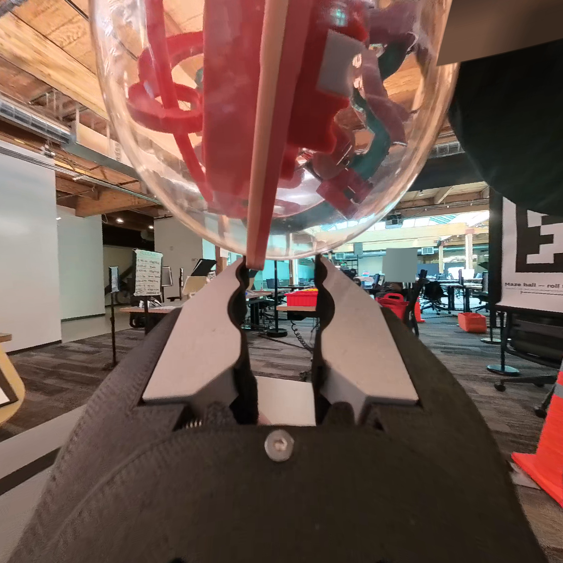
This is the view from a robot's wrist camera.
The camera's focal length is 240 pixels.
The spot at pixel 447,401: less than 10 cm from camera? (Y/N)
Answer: Y.
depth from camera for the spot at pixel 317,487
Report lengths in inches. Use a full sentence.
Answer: The spot at pixel 317,487 is at a depth of 1.7 in.
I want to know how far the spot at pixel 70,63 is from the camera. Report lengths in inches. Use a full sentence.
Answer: From the lens, the spot at pixel 70,63 is about 99.1 in away.
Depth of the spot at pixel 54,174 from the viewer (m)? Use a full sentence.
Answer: The spot at pixel 54,174 appears at a camera distance of 3.923 m.
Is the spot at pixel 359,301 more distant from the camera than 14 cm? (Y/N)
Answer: N.
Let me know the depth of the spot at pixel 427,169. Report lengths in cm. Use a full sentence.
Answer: Measured from the camera, the spot at pixel 427,169 is 369.9 cm away.
